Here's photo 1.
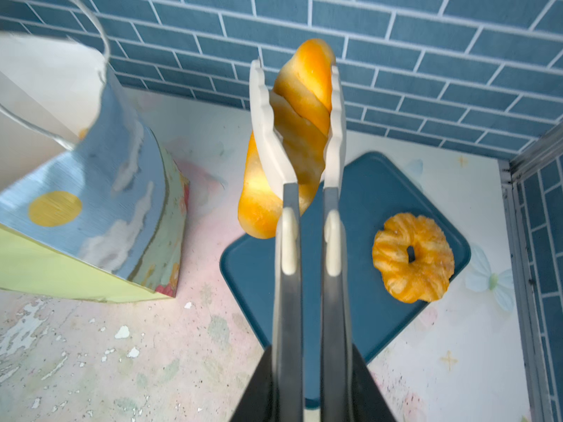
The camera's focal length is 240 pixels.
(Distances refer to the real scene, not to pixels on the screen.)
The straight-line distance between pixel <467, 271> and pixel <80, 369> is 63.7 centimeters.
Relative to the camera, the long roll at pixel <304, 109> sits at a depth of 14.6 centimeters.
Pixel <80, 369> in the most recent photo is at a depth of 37.7 centimeters.
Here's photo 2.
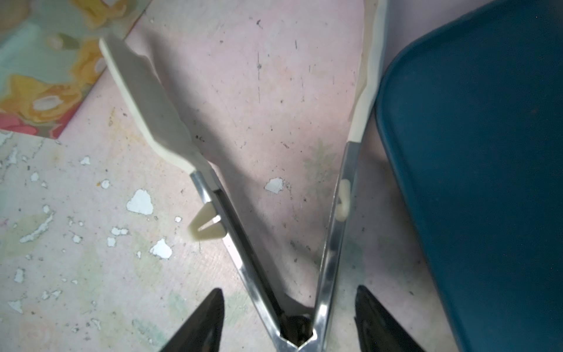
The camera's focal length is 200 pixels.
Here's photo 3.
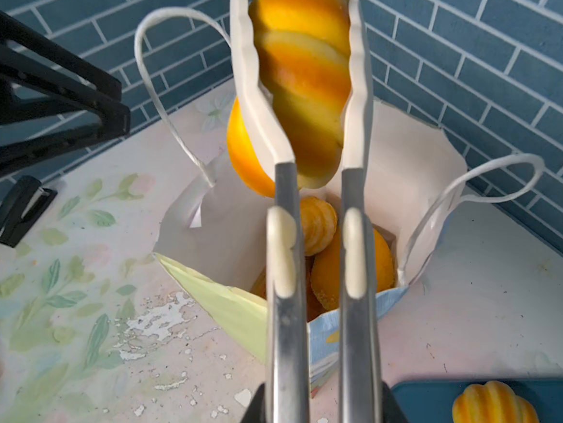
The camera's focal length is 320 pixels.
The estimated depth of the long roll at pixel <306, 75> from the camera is 12.1 centimeters.
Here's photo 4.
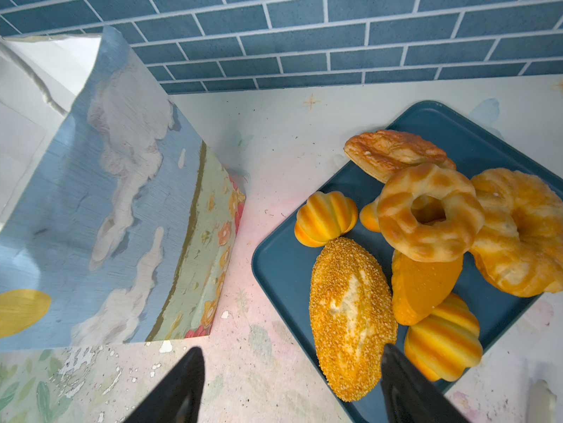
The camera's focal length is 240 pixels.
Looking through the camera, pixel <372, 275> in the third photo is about 7.8 centimeters away.
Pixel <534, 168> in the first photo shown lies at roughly 44.7 centimeters from the camera.
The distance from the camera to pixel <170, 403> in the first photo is 34.8 centimeters.
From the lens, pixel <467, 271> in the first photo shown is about 38.6 centimeters away.
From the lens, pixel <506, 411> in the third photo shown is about 32.0 centimeters away.
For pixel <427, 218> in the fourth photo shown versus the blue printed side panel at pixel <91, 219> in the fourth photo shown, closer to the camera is the blue printed side panel at pixel <91, 219> in the fourth photo shown.
